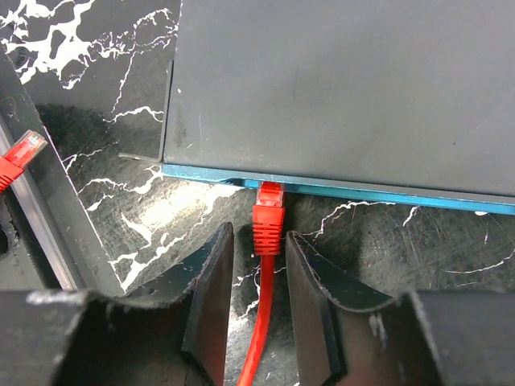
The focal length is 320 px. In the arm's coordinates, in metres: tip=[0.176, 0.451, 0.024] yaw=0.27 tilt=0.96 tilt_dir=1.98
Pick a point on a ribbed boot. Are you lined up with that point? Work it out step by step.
Ribbed boot: at (269, 218)
Going straight down, the gripper lands at: (257, 237)
Offset right in the picture ≈ 0.008 m
Offset up in the picture ≈ 0.009 m
Picture right, in the arm's axes = (cos(yaw), sin(yaw)) = (cos(0.27), sin(0.27)) = (0.964, 0.267)
Picture up, in the arm's axes = (-sin(yaw), cos(yaw)) = (-0.267, 0.964)
Move = offset right × picture right + offset up × picture up = 0.008 × (0.964, 0.267) + 0.009 × (-0.267, 0.964) = (0.005, 0.011) m
Target = tip + move = (0.176, 0.451) + (0.005, 0.011) = (0.181, 0.462) m
Length of the move = √(0.005² + 0.011²) = 0.012 m
Lined up (within 0.02 m)? 0.012 < 0.02, so yes
